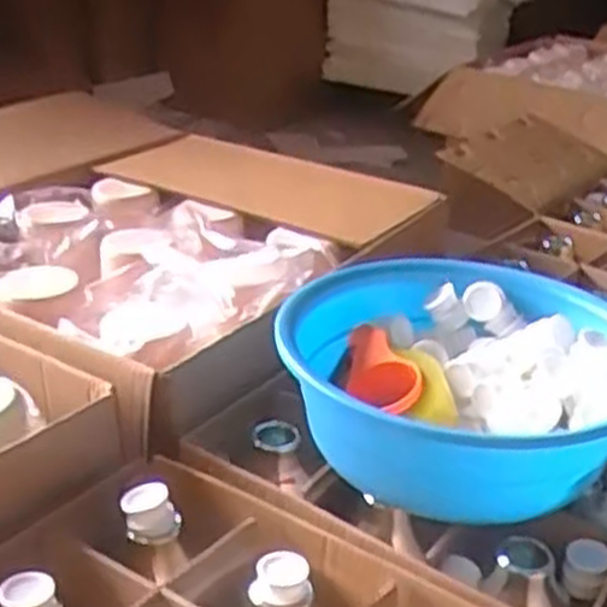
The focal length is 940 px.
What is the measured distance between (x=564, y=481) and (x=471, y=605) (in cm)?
13.4

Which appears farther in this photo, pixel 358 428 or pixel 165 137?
pixel 165 137

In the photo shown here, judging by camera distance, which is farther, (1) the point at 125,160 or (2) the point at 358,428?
(1) the point at 125,160

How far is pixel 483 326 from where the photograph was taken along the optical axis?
3.275ft

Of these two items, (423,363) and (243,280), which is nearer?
(423,363)

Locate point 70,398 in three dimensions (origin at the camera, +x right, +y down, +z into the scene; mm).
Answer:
(-243, 99, 993)

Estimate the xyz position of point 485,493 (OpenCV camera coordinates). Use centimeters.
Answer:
(15.4, 16.0, 78.3)

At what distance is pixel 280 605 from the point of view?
0.749 metres

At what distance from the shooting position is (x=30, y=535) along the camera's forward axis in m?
0.826

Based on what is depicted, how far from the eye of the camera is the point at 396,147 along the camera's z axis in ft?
8.966

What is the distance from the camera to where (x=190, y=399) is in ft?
3.237

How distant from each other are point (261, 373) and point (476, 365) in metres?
0.241

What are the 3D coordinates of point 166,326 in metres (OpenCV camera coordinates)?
(-0.156, 0.027, 1.085)

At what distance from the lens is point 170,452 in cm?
94.0

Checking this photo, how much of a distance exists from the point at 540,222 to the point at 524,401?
0.624 m

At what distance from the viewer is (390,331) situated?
96.6cm

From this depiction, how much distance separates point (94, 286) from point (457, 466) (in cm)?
62.5

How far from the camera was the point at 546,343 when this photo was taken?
937mm

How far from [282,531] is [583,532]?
0.278 m

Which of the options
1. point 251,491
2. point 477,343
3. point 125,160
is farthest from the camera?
point 125,160

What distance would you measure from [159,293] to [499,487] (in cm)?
51.1

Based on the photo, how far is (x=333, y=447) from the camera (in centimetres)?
84.8

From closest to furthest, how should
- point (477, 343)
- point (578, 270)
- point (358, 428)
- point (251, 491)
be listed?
1. point (358, 428)
2. point (251, 491)
3. point (477, 343)
4. point (578, 270)
